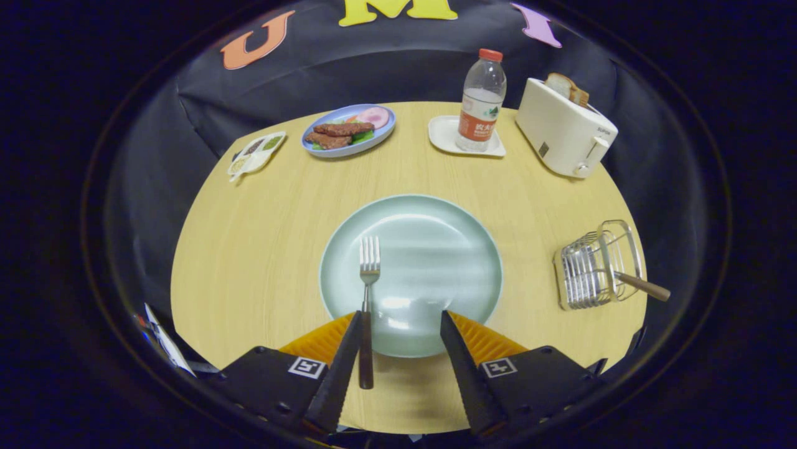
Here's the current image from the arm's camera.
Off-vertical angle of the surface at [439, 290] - 89°
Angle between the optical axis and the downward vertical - 28°
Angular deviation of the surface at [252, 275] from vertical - 90°
